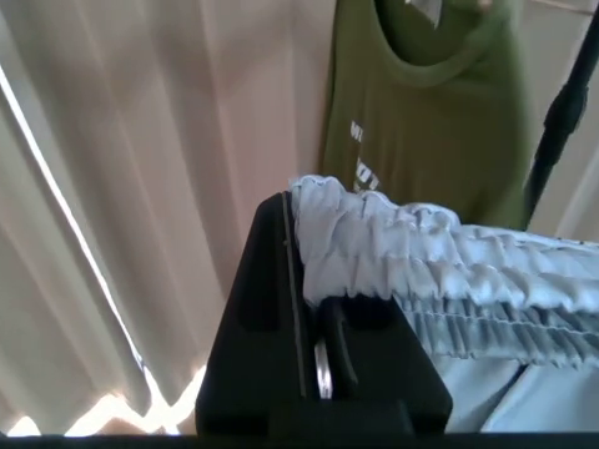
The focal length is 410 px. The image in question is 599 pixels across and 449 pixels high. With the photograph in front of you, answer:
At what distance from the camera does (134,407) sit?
97.7 cm

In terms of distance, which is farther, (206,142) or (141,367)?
(141,367)

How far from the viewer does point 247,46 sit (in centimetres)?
55.5

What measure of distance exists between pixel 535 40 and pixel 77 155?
76.4 cm

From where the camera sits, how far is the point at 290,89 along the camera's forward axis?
61.8 centimetres

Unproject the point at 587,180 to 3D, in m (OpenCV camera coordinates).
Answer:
(0.690, -0.107, 1.026)

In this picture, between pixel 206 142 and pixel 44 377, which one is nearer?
pixel 206 142

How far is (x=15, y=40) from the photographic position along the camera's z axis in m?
0.442

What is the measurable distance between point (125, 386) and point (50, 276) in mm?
380

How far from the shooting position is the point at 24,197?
1.853ft

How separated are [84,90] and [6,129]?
11.3cm

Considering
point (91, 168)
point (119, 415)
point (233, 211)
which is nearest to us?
point (91, 168)

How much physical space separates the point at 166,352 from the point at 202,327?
0.101m

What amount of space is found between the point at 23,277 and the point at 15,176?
0.225m

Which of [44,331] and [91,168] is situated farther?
[44,331]

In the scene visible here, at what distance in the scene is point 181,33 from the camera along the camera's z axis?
0.512 metres

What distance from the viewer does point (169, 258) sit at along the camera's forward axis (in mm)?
754

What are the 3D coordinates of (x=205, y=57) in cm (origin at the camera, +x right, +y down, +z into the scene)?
(-13.0, -22.8, 54.3)

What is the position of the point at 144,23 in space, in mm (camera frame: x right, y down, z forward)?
(-195, -252, 488)

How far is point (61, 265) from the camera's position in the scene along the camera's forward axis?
0.663 metres

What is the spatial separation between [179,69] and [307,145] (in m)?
0.247

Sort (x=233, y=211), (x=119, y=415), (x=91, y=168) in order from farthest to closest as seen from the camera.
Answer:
(x=119, y=415)
(x=233, y=211)
(x=91, y=168)

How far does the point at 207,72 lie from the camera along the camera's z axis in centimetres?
55.6
